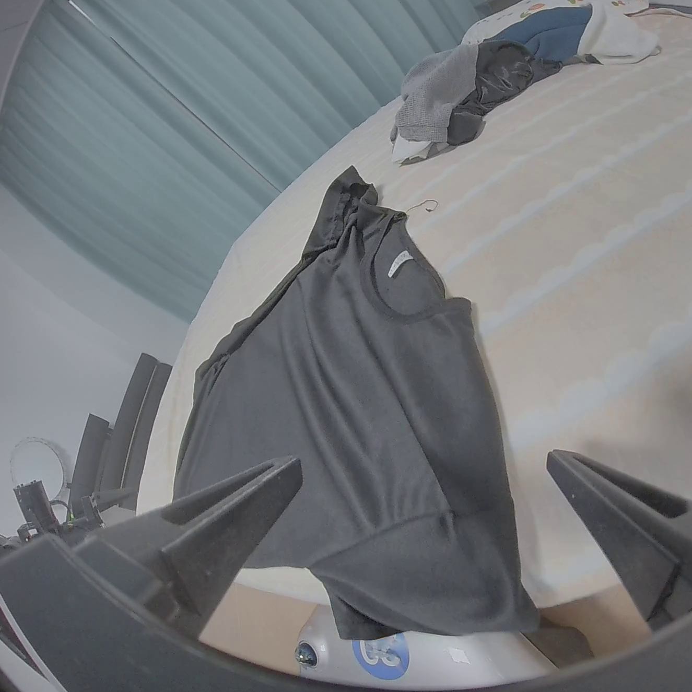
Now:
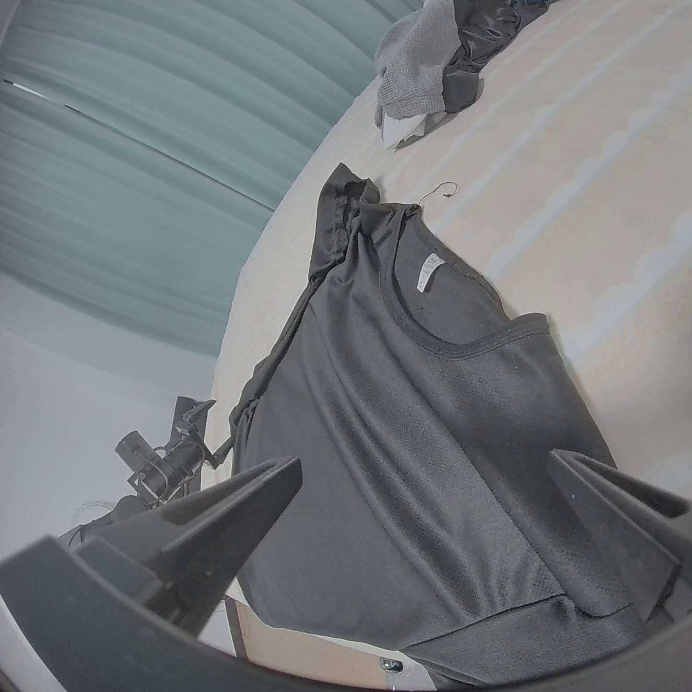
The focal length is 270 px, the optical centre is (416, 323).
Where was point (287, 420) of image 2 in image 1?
[255, 371]
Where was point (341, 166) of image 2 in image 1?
[352, 168]
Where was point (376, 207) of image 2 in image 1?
[372, 208]
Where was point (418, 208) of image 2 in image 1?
[404, 216]
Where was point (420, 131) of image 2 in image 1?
[423, 154]
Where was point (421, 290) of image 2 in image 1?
[390, 276]
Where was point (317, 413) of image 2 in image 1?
[284, 364]
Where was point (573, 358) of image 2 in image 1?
[483, 332]
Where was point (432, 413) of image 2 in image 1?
[377, 363]
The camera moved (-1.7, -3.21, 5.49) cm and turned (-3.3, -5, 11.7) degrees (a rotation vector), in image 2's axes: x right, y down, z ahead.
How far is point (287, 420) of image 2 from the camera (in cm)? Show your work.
Match in image 1: (255, 371)
Lens distortion: too large to triangulate
Estimated depth ≈ 30.3 cm
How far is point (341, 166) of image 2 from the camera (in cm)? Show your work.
Match in image 1: (352, 168)
Lens distortion: too large to triangulate
Estimated depth ≈ 29.9 cm
